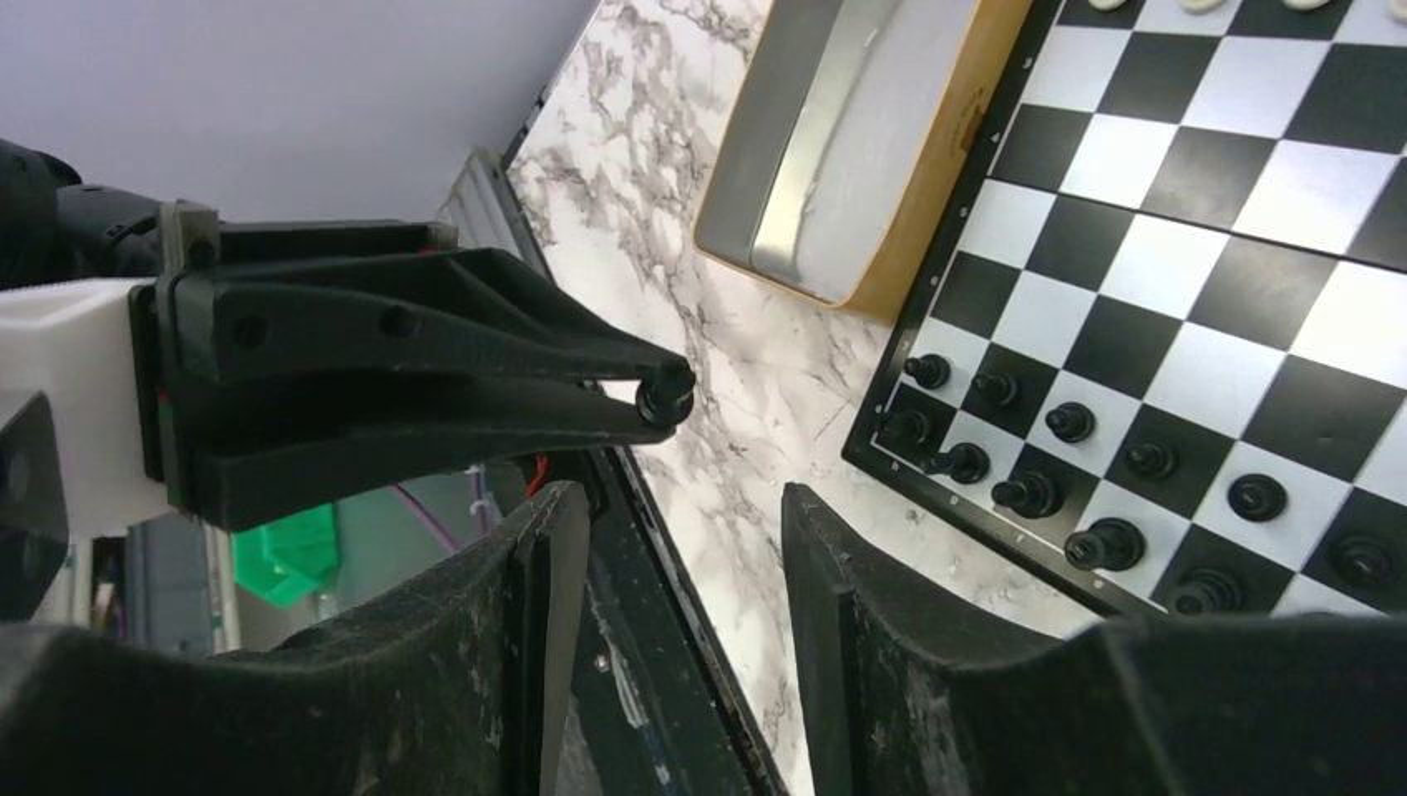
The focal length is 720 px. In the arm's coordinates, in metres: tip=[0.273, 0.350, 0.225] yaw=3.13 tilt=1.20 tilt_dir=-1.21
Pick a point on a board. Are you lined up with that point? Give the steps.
Board: at (1165, 272)
Going straight down, the gripper lands at: (1007, 508)
Error right in the picture ≈ 0.059 m
Error up in the picture ≈ 0.083 m
Picture right, in the arm's axes = (cos(yaw), sin(yaw)) = (cos(3.13), sin(3.13)) = (-1.000, 0.012)
Picture up, in the arm's axes = (-sin(yaw), cos(yaw)) = (-0.012, -1.000)
Move = error right × picture right + error up × picture up = 0.059 × (-1.000, 0.012) + 0.083 × (-0.012, -1.000) = (-0.060, -0.082) m
Goal = tip + move = (0.273, 0.350) + (-0.060, -0.082) = (0.213, 0.268) m
Length of the move = √((-0.060)² + (-0.082)²) = 0.102 m
Lined up (within 0.02 m)? 0.102 ≥ 0.02, so no
